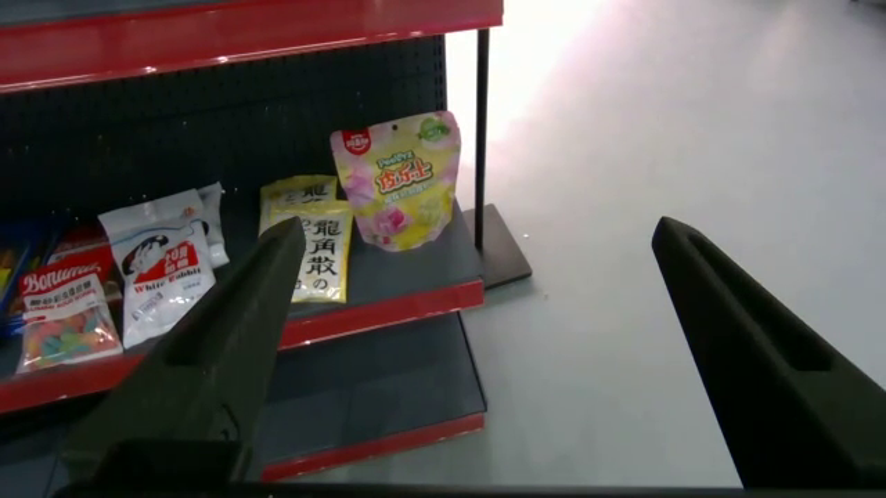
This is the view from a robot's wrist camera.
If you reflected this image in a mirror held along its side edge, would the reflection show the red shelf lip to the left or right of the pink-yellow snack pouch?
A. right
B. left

A. right

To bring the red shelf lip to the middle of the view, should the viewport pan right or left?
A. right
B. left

B. left

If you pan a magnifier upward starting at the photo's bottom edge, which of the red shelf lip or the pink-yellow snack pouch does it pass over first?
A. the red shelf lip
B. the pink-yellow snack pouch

B. the pink-yellow snack pouch

